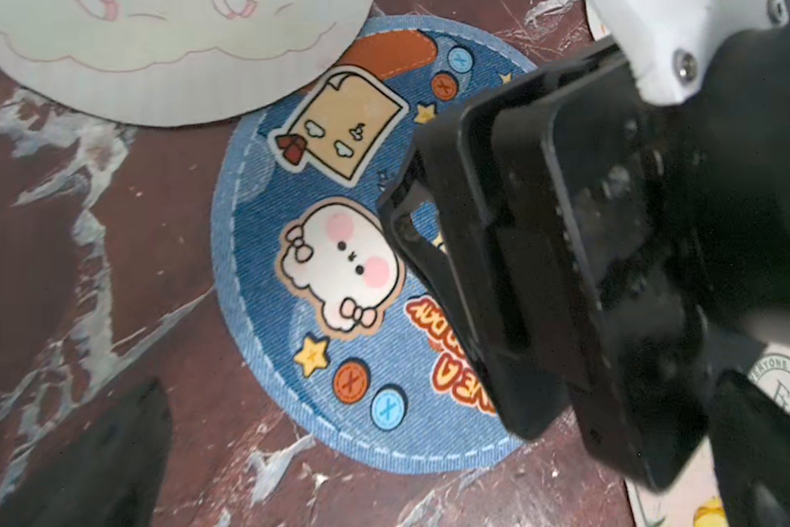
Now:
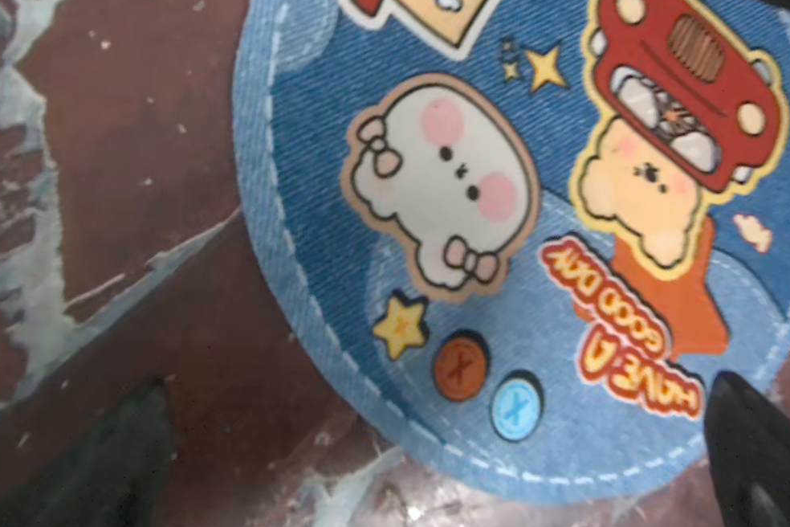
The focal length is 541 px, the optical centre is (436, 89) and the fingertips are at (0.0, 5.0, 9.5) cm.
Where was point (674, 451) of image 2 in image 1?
[502, 440]
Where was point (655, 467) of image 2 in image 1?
[488, 450]
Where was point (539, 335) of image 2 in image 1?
[404, 360]
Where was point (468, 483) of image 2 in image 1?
[356, 458]
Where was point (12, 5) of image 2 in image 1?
[89, 175]
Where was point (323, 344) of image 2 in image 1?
[263, 367]
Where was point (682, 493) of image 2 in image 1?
[511, 471]
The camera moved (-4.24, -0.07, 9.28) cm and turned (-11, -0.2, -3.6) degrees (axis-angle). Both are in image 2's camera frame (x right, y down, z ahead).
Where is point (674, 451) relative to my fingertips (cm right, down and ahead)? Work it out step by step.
Same point in image 1: (502, 440)
Lens distortion: small
Without the rotation = (502, 440) rotated by (11, 0.2, 3.6) degrees = (481, 310)
Parallax in x = 481 - 674 = -193 px
Pixels from centre = 481 - 436 = 45 px
Depth = (focal length * move right - pixels from centre * move ahead) / parallax = (541 * (-4.24) - 45 * 9.28) / (-193) = (-2293.84 - 417.6) / (-193) = -2711.44 / (-193) = 14.0 cm
Right of the camera ~ 6.2 cm
Down from the camera ~ 8.8 cm
Offset = (right, down, depth) - fingertips = (6.2, 8.8, 14.0) - (0.0, 5.0, 9.5) = (6.2, 3.8, 4.5) cm
If I closed now, would that point be between the fingertips? no
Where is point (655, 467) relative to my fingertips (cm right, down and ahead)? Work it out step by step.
Same point in image 1: (488, 450)
Lens distortion: small
Without the rotation = (488, 450) rotated by (11, 0.2, 3.6) degrees = (467, 318)
Parallax in x = 467 - 655 = -188 px
Pixels from centre = 467 - 436 = 31 px
Depth = (focal length * move right - pixels from centre * move ahead) / parallax = (541 * (-4.24) - 31 * 9.28) / (-188) = (-2293.84 - 287.68) / (-188) = -2581.52 / (-188) = 13.7 cm
Right of the camera ~ 5.6 cm
Down from the camera ~ 9.0 cm
Offset = (right, down, depth) - fingertips = (5.6, 9.0, 13.7) - (0.0, 5.0, 9.5) = (5.6, 4.0, 4.2) cm
If I closed now, would that point be between the fingertips? no
